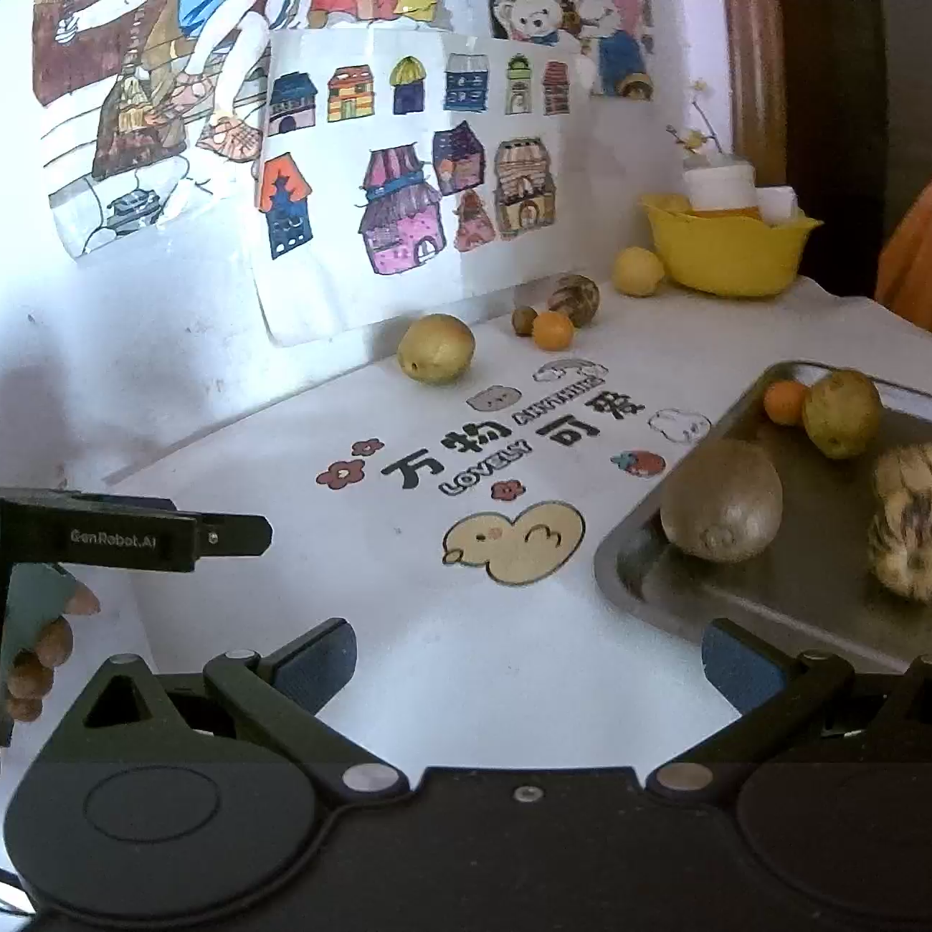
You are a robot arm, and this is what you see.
<question>Stretching a string straight from the camera to each, which of the brown kiwi-like fruit at (x=722, y=499) or the small brown fruit at (x=523, y=320) needs less string?</question>
<answer>the brown kiwi-like fruit</answer>
<question>Suppose a lens blur is added that grows stronger with distance from the camera. Which of the striped fruit at (x=577, y=300) or the green-yellow pear at (x=842, y=413) would be more blurred?</question>
<answer>the striped fruit</answer>
<question>If the lemon at (x=638, y=272) were turned to face away from the green-yellow pear at (x=842, y=413), which way would it face in the image, left or right?</question>
<answer>left</answer>
<question>Suppose this photo were printed on window glass so it reads correctly from indoors. Seen from indoors, is the striped fruit at (x=577, y=300) to the left or right of the brown kiwi-like fruit at (x=722, y=499)?</question>
<answer>left</answer>
<question>Looking from the camera, where would a wedge on the green-yellow pear at (x=842, y=413) stop it from drifting sideways into the striped fruit at (x=577, y=300), left or right?</question>
<answer>left</answer>
<question>To shove the brown kiwi-like fruit at (x=722, y=499) toward the middle of the image, which side of it do you press on, left or right?</question>
<answer>right</answer>
